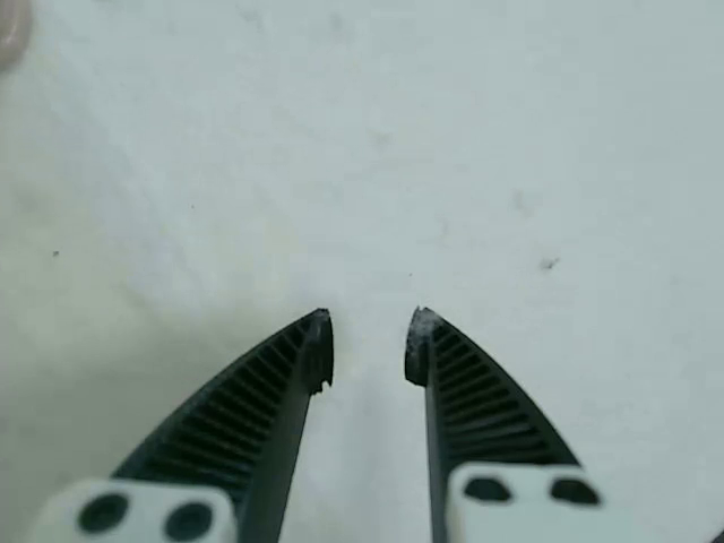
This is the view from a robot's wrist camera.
The estimated depth of pixel (222, 274) from the camera is 148 millimetres.
The estimated depth of pixel (137, 24) from the camera is 150 millimetres.
The estimated depth of pixel (53, 485) from the camera is 132 millimetres.
The estimated depth of pixel (462, 247) from the camera is 169 millimetres.
The estimated depth of pixel (341, 327) from the camera is 156 millimetres.
